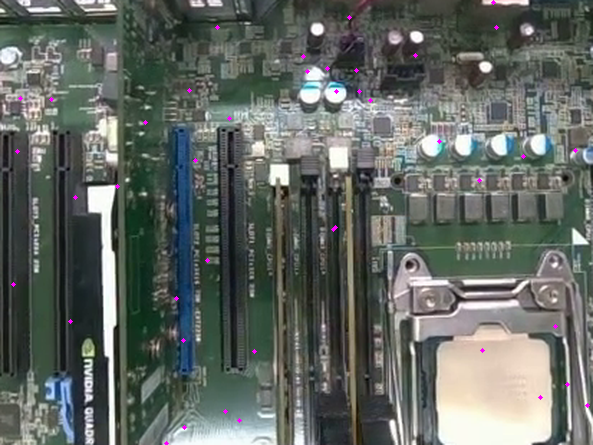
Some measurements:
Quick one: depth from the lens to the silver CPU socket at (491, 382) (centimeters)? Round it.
21 centimetres
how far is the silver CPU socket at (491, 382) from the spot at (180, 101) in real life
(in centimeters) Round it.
16 centimetres
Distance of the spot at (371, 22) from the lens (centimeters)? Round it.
21 centimetres
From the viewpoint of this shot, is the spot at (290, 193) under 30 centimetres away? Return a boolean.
true
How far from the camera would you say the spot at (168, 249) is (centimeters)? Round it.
19 centimetres
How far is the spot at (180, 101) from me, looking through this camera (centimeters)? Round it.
22 centimetres
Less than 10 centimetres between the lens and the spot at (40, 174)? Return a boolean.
false
